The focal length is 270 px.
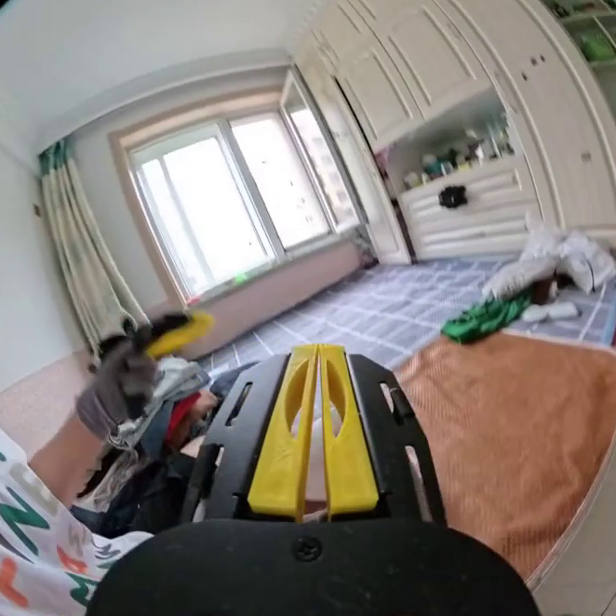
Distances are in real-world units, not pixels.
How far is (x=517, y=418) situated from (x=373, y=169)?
2.713 metres

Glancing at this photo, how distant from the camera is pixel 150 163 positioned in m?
2.907

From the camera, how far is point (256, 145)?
338.0 centimetres

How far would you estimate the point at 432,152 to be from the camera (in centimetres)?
256.3

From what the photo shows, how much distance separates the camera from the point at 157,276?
278.4 centimetres

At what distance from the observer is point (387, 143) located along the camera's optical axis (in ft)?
7.781

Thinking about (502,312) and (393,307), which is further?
(393,307)

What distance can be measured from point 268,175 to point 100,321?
2.699 m

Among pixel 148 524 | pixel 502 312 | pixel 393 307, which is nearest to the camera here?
pixel 148 524

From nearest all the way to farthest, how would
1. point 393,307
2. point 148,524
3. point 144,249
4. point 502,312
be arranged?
point 148,524 → point 502,312 → point 393,307 → point 144,249

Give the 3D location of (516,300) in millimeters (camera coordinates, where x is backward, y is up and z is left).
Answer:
(-1133, 86, -1080)

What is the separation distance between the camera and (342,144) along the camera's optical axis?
9.334 feet

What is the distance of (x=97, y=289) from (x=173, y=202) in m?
1.398

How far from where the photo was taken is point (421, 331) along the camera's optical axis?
1.343m

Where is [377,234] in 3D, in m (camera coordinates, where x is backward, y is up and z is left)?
(-3.081, 0.898, -0.806)

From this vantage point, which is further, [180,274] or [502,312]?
[180,274]

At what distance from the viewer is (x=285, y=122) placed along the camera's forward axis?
135.56 inches

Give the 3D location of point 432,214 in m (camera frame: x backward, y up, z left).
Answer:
(-2.299, 0.919, -1.141)

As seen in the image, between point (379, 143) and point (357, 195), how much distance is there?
0.704 meters

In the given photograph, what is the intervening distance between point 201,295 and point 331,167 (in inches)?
88.40

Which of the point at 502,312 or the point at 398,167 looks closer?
the point at 502,312

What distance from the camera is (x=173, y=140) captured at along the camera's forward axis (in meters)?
2.966

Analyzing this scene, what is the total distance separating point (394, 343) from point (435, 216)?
1583 millimetres
